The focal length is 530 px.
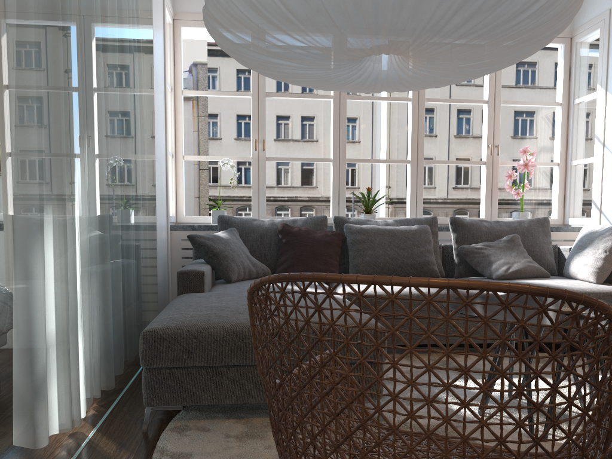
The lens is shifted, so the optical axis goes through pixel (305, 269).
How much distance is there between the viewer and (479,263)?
380cm

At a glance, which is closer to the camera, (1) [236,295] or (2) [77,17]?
(2) [77,17]

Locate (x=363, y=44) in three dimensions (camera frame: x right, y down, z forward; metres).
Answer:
(0.21, -0.80, 1.89)

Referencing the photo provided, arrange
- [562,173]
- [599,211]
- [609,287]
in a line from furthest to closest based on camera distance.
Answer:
[562,173] > [599,211] > [609,287]

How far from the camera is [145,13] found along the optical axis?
3.14 meters

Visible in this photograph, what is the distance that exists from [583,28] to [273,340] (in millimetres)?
4792

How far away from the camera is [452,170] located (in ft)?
171

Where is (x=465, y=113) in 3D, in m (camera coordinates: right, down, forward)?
(15.47, -15.15, 51.34)

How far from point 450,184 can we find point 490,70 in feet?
172

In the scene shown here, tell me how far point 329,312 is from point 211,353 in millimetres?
534

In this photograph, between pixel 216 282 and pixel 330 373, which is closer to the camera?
pixel 330 373

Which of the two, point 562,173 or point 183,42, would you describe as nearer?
point 562,173

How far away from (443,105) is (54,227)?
54.7 metres

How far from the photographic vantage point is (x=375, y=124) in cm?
5645

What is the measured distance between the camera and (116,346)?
2.41 meters

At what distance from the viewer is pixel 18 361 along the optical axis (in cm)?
138

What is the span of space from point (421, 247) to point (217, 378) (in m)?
2.20

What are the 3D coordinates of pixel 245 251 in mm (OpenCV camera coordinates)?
(-412, -123, 3627)

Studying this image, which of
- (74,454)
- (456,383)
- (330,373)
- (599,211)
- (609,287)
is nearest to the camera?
(330,373)

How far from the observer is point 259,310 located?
3.38ft

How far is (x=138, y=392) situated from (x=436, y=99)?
3508mm

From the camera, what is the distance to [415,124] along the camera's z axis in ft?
15.0

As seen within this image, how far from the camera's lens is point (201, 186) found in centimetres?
6007
